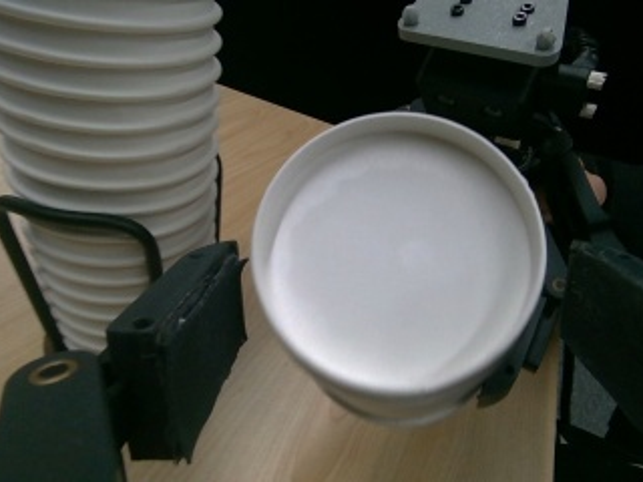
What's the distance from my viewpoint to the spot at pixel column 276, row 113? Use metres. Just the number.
0.604
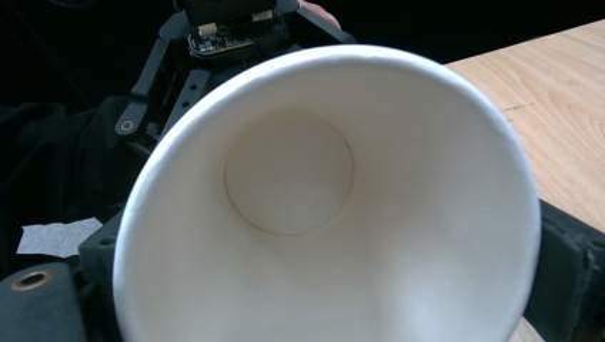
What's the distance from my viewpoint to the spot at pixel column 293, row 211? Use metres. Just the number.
0.127
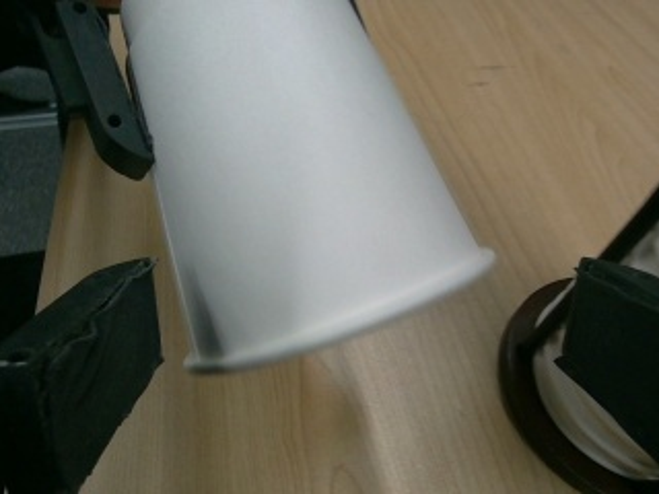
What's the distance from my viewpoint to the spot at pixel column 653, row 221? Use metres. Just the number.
0.128
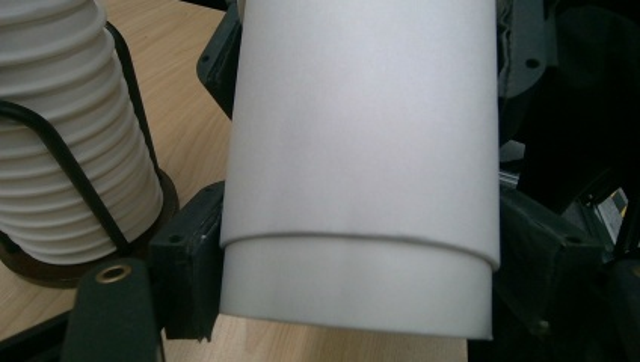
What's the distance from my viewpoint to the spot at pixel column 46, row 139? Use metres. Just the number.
0.133
